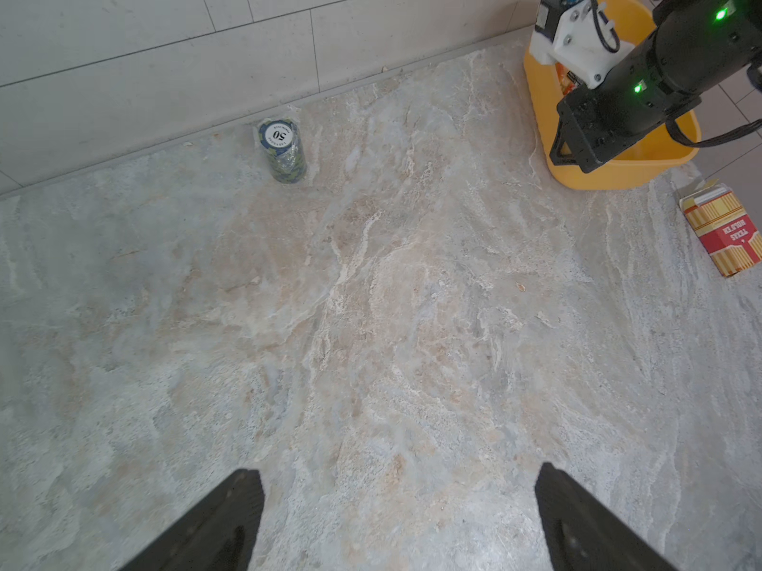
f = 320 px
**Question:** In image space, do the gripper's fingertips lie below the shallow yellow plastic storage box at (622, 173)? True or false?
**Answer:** True.

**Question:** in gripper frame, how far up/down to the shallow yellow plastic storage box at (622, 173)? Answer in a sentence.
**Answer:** The up/down offset of the shallow yellow plastic storage box at (622, 173) from the tool axis, in the gripper's own frame, is 4.2 cm up.

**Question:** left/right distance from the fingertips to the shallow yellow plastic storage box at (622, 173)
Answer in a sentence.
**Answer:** The horizontal offset in the image from the tool tip to the shallow yellow plastic storage box at (622, 173) is 24.0 cm right.

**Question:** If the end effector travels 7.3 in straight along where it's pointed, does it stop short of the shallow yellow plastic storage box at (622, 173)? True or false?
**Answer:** True

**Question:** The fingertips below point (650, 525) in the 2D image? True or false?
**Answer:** False.

